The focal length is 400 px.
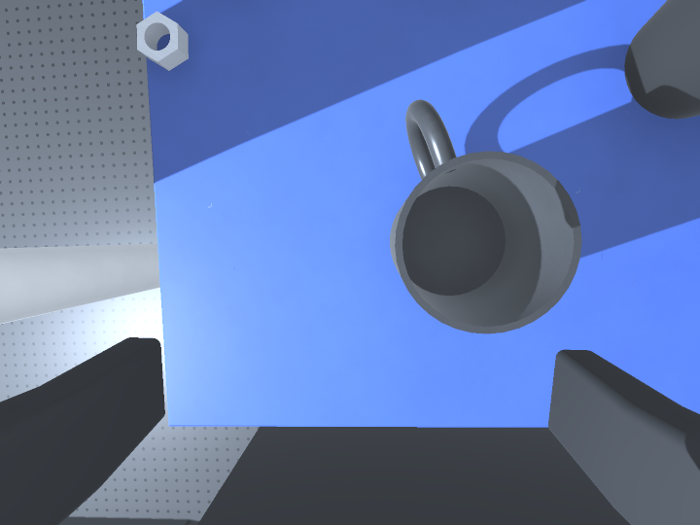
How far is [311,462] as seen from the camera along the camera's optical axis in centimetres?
41.9

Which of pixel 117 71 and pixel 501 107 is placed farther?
pixel 117 71

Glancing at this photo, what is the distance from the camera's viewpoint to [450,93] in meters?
0.244

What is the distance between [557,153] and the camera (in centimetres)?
24.2

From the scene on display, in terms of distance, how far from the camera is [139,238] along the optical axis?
3.384 feet

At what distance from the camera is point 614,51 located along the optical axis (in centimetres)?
23.5

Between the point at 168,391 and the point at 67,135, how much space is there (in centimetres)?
105.4

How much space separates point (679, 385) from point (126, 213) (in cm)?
112.3

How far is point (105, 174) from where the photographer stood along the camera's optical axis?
1.027m

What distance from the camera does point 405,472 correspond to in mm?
394

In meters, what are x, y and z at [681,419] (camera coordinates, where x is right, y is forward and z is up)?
(0.055, 0.066, -0.026)

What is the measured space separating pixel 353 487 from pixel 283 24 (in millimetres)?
383

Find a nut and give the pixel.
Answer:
(154,34)

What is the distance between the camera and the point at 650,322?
0.244 metres

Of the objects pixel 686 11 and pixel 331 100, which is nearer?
pixel 686 11

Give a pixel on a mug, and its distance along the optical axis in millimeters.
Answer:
[482,233], 244 millimeters

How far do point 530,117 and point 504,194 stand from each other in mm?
67

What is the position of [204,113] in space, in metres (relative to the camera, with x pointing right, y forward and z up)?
(-0.093, 0.256, 0.096)

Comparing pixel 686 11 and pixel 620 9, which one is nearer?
pixel 686 11
